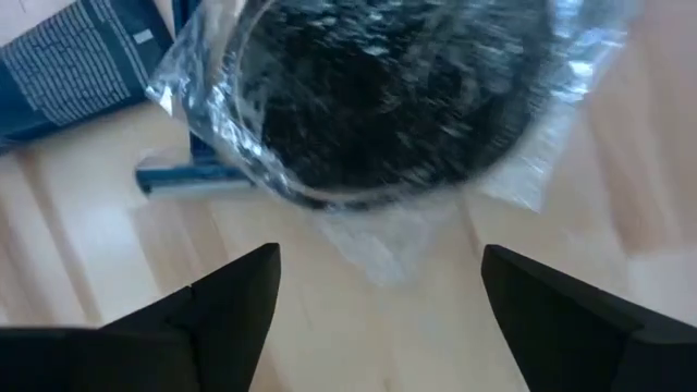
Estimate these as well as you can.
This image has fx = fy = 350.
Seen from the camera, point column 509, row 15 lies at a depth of 11 centimetres.
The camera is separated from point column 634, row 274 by 12 centimetres.
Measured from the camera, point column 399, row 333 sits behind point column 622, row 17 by 3 centimetres.
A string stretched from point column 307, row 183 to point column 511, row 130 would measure 7 centimetres.
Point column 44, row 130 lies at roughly 13 centimetres from the camera.
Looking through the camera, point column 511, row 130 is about 12 centimetres away.
